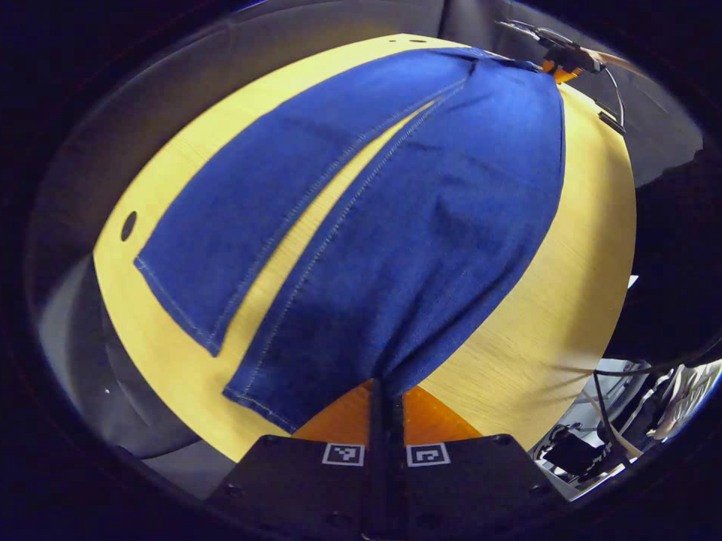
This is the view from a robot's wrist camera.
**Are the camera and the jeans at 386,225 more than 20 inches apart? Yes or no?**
No.

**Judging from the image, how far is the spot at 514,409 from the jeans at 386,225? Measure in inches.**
8.0 inches.

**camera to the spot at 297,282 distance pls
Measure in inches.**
7.0 inches.

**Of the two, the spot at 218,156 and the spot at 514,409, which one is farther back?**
The spot at 218,156.

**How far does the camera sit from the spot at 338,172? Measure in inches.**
7.5 inches.

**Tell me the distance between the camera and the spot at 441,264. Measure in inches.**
6.4 inches.

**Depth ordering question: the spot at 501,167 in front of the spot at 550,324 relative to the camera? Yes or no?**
No.

